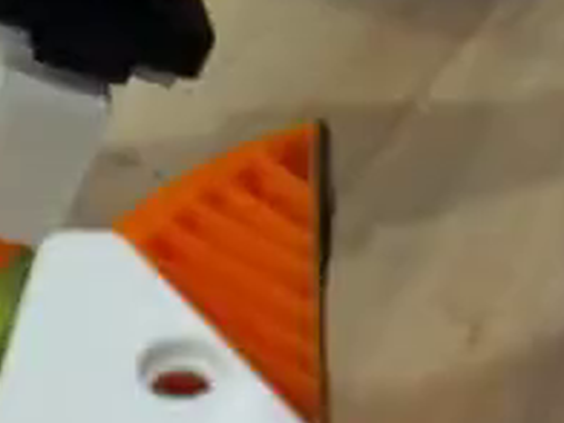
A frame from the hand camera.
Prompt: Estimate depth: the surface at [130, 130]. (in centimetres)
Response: around 46.2 cm

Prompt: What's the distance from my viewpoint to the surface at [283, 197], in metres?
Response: around 0.182 m

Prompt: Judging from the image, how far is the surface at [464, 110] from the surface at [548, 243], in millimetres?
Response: around 89 mm

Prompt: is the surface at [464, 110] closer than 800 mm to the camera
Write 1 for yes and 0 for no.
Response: 1

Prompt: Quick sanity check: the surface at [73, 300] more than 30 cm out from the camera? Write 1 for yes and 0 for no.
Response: 0

